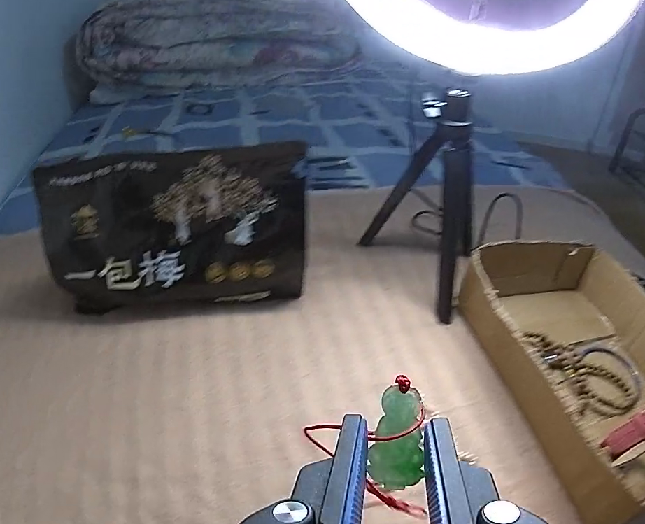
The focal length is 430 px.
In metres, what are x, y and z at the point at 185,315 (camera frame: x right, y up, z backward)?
(-0.123, -0.045, -0.370)

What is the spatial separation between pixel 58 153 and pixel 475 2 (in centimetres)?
78.1

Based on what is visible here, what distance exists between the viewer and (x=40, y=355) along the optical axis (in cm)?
32.1

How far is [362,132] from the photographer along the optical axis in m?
0.797

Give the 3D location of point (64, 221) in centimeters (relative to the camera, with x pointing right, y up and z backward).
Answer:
(-22.0, 4.1, -31.9)

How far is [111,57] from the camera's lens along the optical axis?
2.776 feet

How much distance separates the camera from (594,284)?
39.5cm

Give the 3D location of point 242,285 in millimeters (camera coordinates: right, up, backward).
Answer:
(-69, -19, -367)

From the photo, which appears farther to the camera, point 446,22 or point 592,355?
point 592,355

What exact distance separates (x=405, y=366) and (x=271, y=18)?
0.908 metres

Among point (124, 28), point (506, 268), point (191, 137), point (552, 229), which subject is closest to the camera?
point (506, 268)

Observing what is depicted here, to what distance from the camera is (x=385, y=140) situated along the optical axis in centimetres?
76.8

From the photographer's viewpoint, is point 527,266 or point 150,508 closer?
point 150,508

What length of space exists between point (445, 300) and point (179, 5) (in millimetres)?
899

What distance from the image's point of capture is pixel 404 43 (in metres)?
0.281

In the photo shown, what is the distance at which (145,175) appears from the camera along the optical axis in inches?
12.37

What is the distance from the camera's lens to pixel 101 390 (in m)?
0.300

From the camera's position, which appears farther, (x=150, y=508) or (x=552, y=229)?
(x=552, y=229)

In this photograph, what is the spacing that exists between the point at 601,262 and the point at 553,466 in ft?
0.782

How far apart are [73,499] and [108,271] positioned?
0.616ft

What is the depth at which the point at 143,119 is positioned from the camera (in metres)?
0.825

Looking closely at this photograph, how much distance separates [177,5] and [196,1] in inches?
1.73

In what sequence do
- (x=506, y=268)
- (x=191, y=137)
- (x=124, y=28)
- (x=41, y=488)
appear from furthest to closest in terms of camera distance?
(x=124, y=28)
(x=191, y=137)
(x=506, y=268)
(x=41, y=488)
